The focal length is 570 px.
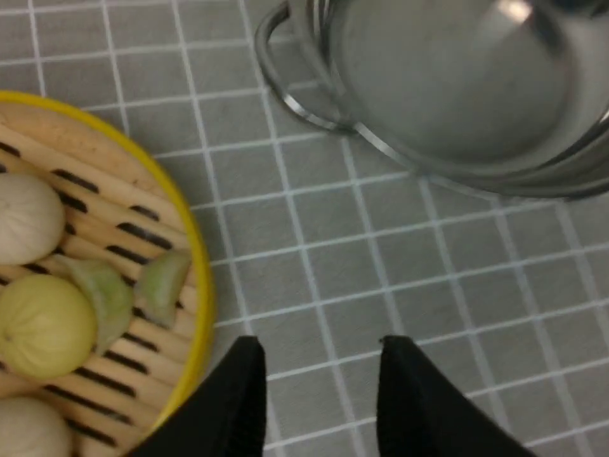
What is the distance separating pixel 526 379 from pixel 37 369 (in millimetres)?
259

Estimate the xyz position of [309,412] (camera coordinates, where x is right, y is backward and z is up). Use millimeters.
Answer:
(3, -309, -100)

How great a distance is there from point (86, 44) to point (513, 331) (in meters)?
0.303

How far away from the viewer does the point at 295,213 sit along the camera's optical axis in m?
0.333

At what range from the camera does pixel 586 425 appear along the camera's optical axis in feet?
1.062

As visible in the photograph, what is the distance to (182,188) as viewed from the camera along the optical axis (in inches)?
12.94

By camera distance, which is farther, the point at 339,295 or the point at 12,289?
the point at 339,295

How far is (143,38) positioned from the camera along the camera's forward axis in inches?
13.82

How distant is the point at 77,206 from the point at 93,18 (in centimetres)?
12.0

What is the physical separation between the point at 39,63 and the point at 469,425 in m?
0.336

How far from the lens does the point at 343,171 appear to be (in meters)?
0.343

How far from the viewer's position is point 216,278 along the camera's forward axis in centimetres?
31.9

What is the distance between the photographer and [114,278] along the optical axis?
0.296 meters

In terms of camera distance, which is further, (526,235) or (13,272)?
(526,235)

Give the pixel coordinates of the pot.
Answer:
(494, 95)

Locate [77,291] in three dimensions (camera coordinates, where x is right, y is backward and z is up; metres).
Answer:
(-0.113, -0.286, -0.031)

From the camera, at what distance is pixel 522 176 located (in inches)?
12.57

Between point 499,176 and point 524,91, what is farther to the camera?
point 524,91
